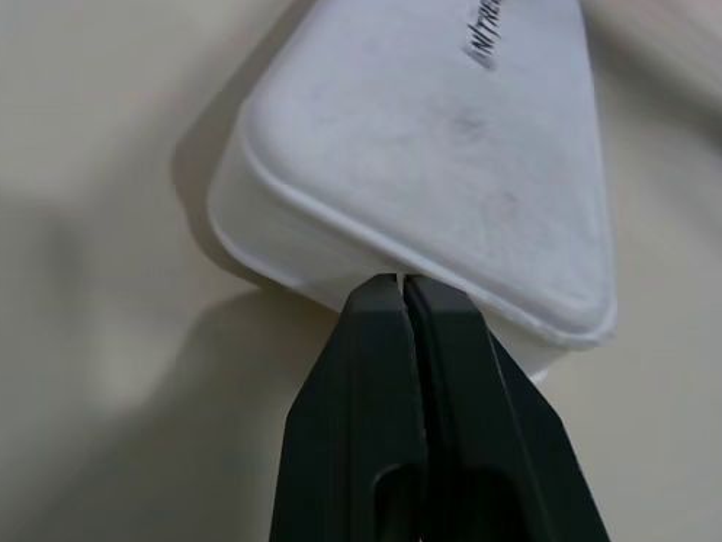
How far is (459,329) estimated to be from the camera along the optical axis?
0.241ft

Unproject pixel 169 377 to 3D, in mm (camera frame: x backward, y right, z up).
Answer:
(-109, -37, -20)

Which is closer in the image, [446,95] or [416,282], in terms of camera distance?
[416,282]

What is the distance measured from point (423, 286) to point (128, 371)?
5.9cm

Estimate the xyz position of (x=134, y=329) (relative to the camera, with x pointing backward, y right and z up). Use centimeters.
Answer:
(-11.1, -4.4, -1.1)

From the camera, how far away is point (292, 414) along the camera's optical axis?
6.6cm

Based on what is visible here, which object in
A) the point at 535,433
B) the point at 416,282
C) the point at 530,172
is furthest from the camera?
the point at 530,172

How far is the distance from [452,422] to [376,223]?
0.044 meters

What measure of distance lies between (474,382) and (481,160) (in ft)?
0.215

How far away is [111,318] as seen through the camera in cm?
11.1

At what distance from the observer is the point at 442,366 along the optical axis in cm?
6.8

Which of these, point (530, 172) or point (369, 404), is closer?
point (369, 404)

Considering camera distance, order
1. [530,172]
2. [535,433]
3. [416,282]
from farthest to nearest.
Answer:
[530,172], [416,282], [535,433]

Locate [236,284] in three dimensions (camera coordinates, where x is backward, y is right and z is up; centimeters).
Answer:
(-12.5, -2.7, -0.3)

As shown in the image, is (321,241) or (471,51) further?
(471,51)

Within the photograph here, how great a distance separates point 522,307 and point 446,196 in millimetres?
25

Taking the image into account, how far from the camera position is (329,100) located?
10.9 centimetres

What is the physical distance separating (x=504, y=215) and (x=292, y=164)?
0.141 ft

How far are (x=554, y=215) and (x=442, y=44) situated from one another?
2.05 inches

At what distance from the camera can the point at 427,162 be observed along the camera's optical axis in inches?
4.40

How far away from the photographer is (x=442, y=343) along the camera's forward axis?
7.1cm

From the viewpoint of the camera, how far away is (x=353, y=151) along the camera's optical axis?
0.343 feet

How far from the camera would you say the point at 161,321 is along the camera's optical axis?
0.114 m
